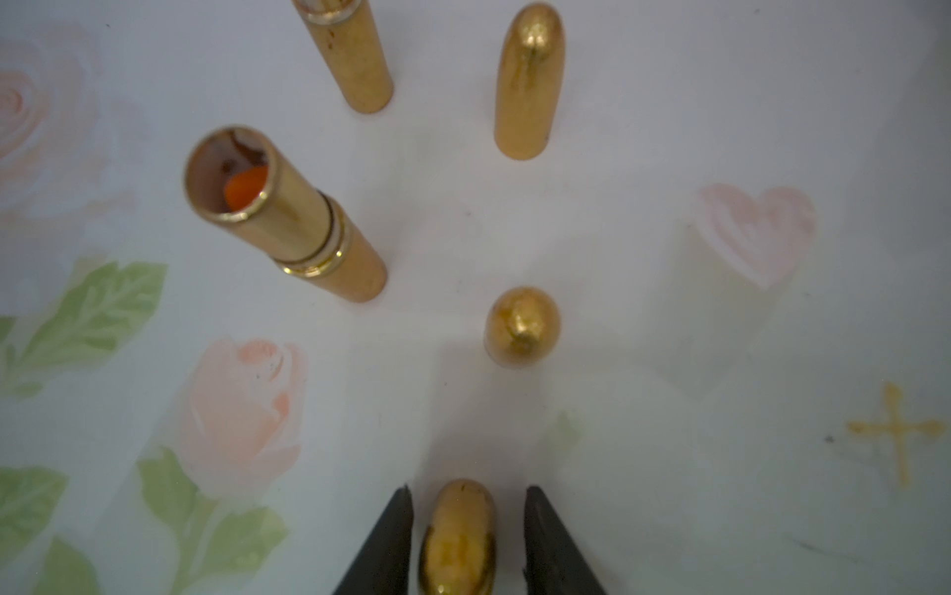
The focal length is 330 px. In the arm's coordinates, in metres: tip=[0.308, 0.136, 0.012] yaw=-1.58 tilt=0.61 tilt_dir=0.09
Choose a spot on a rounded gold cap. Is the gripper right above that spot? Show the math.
Rounded gold cap: pixel (458, 535)
Spot straight below the gripper: (469, 501)
Error right in the image ≈ -0.001 m
Error up in the image ≈ 0.000 m
Image right, in the arm's axes = (cos(yaw), sin(yaw)) = (cos(-1.58), sin(-1.58)) = (-0.009, -1.000)
Image up, in the arm's axes = (-sin(yaw), cos(yaw)) = (1.000, -0.009)
Move = error right * image right + error up * image up = -0.001 * (-0.009, -1.000) + 0.000 * (1.000, -0.009) = (0.000, 0.001) m
New position = tip + move = (0.308, 0.136) + (0.000, 0.001) = (0.308, 0.137) m
Distance to move = sqrt(0.000^2 + 0.001^2) = 0.001 m
Lined up (within 0.02 m)? 0.001 < 0.02, so yes
